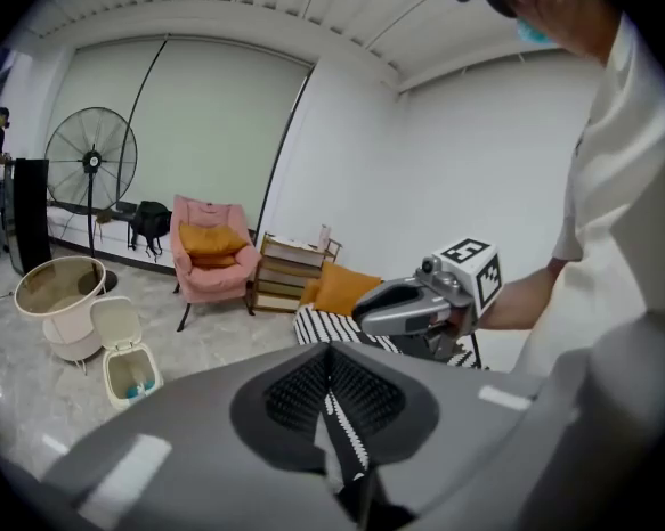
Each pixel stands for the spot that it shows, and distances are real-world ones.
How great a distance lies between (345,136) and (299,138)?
478 mm

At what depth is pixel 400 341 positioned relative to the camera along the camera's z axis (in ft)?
3.738

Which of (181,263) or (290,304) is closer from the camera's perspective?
(181,263)

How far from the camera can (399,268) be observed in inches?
54.94

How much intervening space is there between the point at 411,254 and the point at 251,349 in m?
1.423

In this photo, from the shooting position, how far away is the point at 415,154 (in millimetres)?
1389

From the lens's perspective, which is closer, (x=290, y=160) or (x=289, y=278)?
(x=290, y=160)

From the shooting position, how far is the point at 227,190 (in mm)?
1506

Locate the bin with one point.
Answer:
[130,373]

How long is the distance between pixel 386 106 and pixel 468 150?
46.92 inches

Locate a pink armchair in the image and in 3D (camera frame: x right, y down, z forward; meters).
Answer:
[216,255], at (-0.857, -0.068, 1.116)

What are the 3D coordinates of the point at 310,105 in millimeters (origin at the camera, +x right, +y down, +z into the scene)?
(-189, -1551, 1285)

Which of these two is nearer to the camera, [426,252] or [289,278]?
[426,252]

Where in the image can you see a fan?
(91, 158)

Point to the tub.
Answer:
(59, 294)

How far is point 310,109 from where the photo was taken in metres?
1.299

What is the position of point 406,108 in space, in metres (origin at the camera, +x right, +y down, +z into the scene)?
(0.905, -1.839, 1.520)

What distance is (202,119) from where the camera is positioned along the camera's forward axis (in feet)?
3.646

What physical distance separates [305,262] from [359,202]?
89.3 cm

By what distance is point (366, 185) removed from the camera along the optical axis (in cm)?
177.6

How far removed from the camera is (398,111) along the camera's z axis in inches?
61.41
